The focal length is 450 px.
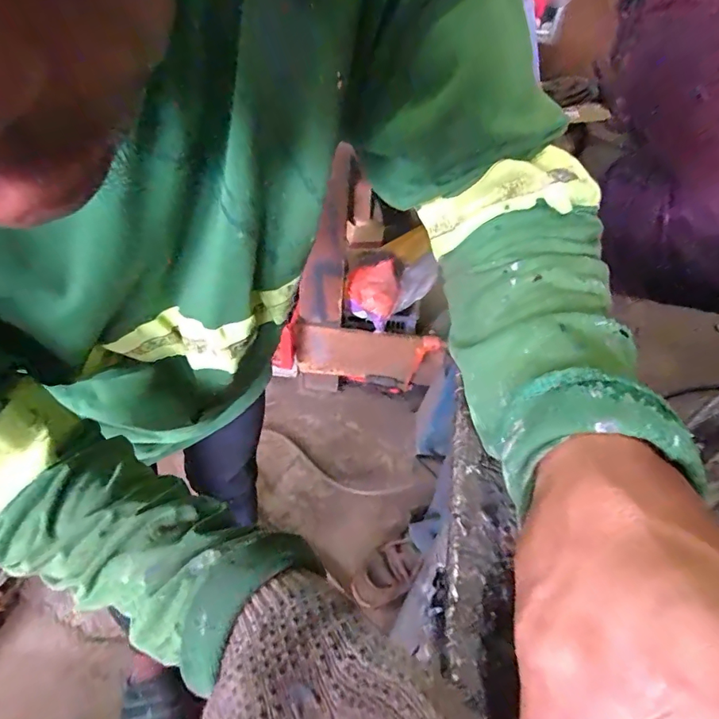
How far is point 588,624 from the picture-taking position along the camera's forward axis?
11.7 centimetres

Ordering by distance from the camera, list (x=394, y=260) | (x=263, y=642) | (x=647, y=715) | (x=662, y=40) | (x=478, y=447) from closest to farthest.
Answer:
(x=647, y=715)
(x=263, y=642)
(x=478, y=447)
(x=662, y=40)
(x=394, y=260)

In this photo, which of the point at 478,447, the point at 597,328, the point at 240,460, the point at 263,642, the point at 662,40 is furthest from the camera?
the point at 240,460

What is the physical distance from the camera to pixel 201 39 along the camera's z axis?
22.0 centimetres

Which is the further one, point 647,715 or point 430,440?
point 430,440

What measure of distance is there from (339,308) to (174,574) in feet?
3.570

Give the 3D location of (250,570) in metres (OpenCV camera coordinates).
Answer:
(-0.051, 0.098, 0.209)

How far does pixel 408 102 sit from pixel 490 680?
264 mm

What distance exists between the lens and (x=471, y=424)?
0.246 metres

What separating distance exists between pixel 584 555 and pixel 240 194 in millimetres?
228

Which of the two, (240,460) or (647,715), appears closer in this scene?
(647,715)

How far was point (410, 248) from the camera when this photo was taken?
122.3cm

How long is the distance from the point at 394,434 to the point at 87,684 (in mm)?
896

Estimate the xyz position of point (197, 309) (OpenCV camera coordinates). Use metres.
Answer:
(-0.116, -0.035, 0.320)

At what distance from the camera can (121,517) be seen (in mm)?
246

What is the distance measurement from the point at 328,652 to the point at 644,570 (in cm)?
10.9

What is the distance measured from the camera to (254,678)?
16.1 cm

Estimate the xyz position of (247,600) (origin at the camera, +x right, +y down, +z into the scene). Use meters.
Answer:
(-0.049, 0.107, 0.199)

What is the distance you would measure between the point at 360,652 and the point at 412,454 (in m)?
1.181

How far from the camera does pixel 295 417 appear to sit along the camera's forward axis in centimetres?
138.0

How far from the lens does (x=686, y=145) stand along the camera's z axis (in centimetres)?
44.7

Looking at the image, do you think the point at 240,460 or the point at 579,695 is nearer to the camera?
the point at 579,695

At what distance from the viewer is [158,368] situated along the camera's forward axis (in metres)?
0.465
